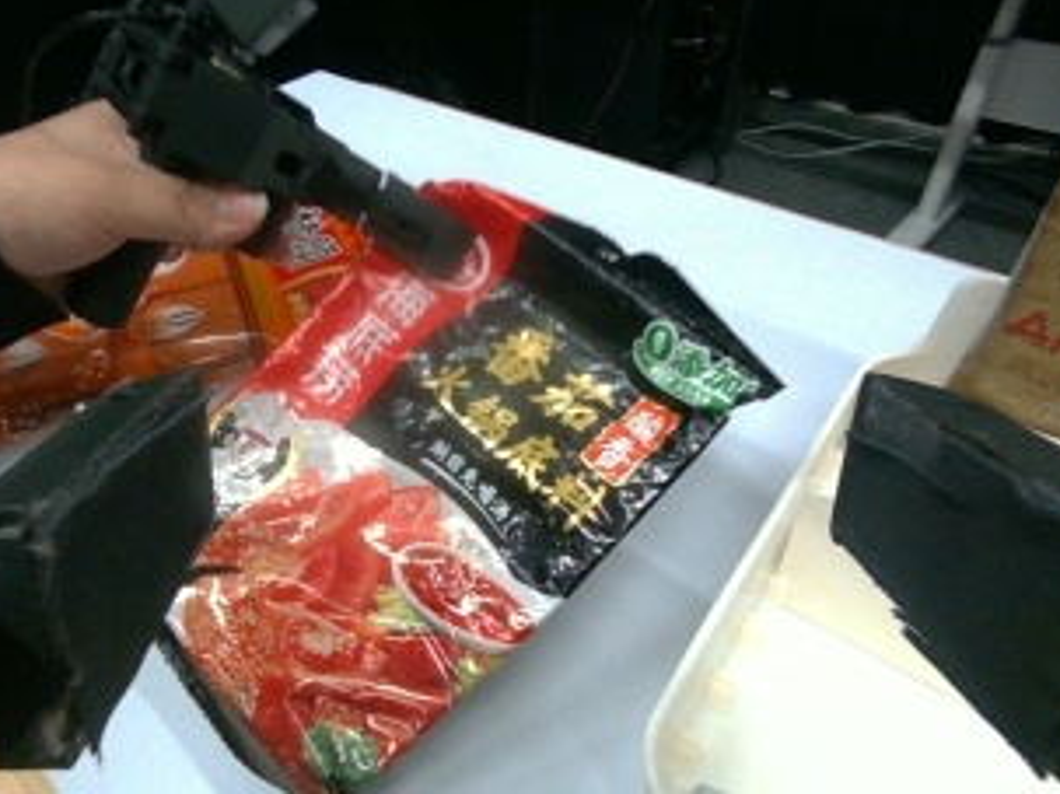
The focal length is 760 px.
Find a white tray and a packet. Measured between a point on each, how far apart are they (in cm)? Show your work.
White tray: at (806, 708), depth: about 25.1 cm
Packet: at (481, 410), depth: about 26.1 cm
Difference in the image plane: about 14.6 cm
Depth difference = 26.1 - 25.1 = 1.0 cm
Straight-line distance = sqrt(difference in the image plane^2 + depth difference^2) = sqrt(14.6^2 + 1.0^2) = 14.6 cm
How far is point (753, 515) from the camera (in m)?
0.318
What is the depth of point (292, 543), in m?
0.245
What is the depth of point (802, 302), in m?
0.427
